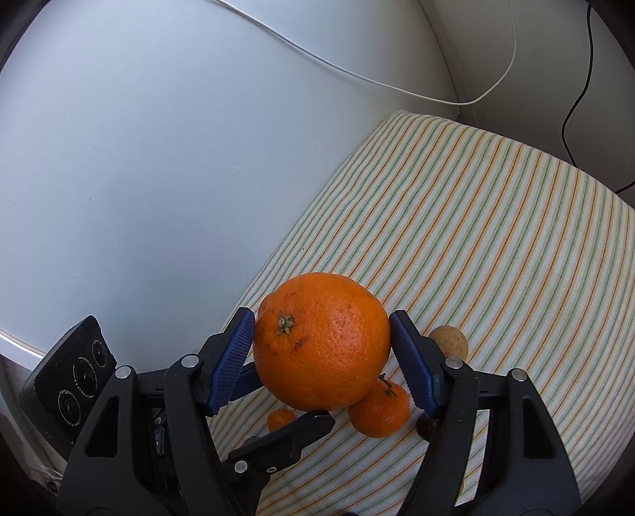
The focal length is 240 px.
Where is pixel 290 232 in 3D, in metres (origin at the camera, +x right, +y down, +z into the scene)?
(-0.027, -0.018, 0.237)

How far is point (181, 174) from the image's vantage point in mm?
164

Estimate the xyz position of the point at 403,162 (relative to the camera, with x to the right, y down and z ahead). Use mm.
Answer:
(74, -76, 192)

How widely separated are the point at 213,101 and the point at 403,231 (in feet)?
0.57

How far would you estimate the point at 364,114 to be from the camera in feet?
0.74

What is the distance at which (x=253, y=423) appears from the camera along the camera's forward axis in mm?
166

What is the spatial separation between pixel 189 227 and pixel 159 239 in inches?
1.15

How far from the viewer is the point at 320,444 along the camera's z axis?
0.13 m

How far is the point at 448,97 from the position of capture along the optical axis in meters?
0.27

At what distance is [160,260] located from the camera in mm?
186

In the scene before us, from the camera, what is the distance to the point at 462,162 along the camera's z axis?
6.20 inches

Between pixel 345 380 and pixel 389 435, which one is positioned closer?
pixel 345 380

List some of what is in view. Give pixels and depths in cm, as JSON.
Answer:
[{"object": "dark small fruit", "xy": [425, 427], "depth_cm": 10.1}, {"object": "cloth", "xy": [496, 238], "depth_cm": 12.4}, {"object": "tan round fruit", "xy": [451, 343], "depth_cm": 10.6}]

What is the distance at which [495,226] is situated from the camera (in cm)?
12.7

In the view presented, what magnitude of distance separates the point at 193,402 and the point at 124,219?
170 mm

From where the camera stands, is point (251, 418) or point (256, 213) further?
point (256, 213)

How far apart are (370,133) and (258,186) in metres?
0.14

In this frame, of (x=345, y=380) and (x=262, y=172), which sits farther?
(x=262, y=172)
